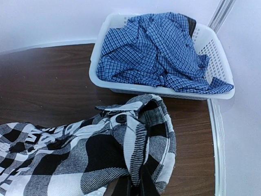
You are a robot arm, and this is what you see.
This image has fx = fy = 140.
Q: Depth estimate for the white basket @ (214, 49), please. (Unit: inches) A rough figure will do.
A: 14 inches
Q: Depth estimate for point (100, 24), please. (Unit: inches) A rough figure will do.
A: 16 inches
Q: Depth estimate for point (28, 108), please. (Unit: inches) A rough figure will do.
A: 13 inches
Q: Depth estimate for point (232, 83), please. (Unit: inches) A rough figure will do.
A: 11 inches
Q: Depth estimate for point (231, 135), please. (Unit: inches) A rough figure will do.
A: 13 inches
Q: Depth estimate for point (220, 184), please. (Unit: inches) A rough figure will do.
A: 11 inches
